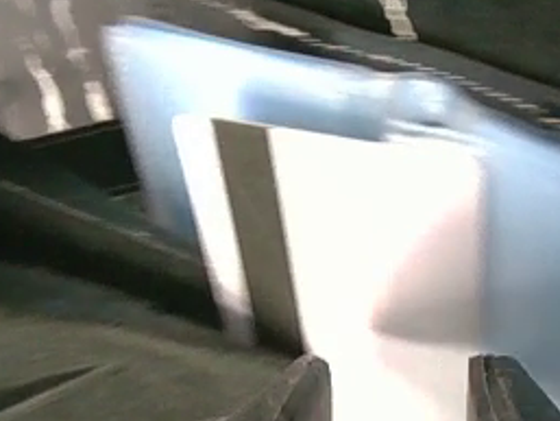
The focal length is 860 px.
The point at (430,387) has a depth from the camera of 161 millimeters.
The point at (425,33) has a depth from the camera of 141 millimeters.
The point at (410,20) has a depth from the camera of 143 millimeters.
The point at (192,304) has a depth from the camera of 175 millimeters.
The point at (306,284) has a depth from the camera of 159 millimeters.
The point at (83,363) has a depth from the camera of 163 millimeters.
